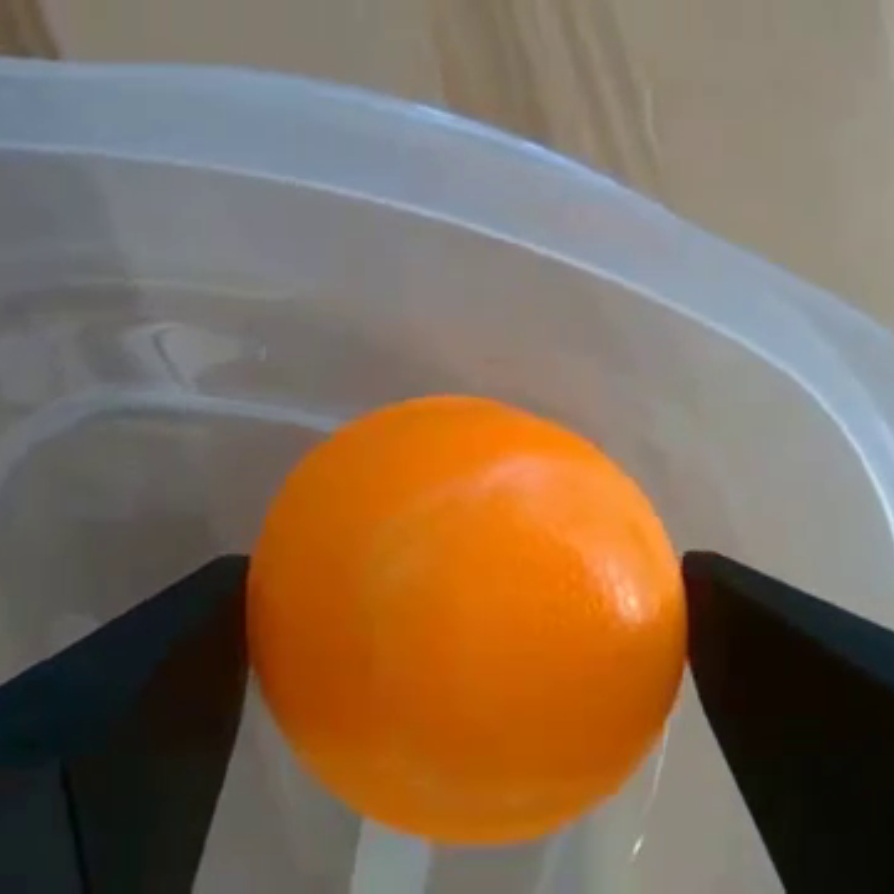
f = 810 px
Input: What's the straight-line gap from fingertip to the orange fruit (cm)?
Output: Roughly 2.5 cm.
